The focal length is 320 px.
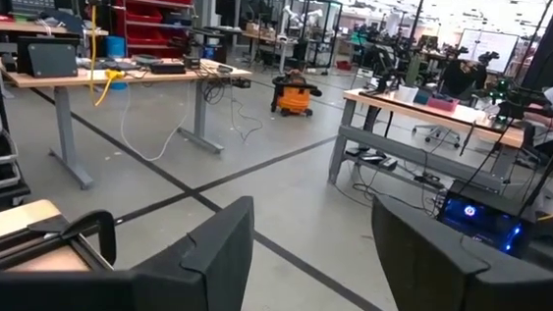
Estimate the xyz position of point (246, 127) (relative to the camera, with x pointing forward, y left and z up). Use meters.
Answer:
(3.829, 0.366, 0.345)

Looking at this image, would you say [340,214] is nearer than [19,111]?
Yes

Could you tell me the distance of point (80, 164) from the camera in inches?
99.09

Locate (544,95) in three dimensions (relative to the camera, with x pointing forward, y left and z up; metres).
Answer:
(2.628, -2.288, 0.511)

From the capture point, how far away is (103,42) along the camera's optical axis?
4.249 meters

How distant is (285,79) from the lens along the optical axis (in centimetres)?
447.0

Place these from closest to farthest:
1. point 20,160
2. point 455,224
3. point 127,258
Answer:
1. point 127,258
2. point 455,224
3. point 20,160

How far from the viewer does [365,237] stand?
2.162 m

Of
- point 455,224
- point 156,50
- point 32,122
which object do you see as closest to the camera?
point 455,224

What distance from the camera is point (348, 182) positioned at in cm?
289.2

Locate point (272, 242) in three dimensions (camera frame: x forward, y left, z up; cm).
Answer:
(199.0, 2.4, -55.0)

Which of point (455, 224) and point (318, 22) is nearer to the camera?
point (455, 224)

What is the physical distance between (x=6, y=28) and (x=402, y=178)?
4.269 meters

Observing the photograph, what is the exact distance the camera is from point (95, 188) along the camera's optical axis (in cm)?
224.5

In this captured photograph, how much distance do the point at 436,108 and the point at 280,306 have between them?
1.819 m

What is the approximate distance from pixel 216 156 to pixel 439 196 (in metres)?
1.942

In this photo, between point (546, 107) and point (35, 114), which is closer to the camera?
point (546, 107)

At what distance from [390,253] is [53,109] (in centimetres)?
420.1

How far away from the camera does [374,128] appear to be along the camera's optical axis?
3226 millimetres

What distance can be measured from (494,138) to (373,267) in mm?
1196

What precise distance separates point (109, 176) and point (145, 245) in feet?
2.898

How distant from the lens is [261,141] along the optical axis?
11.443 feet

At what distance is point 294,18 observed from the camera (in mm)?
5849
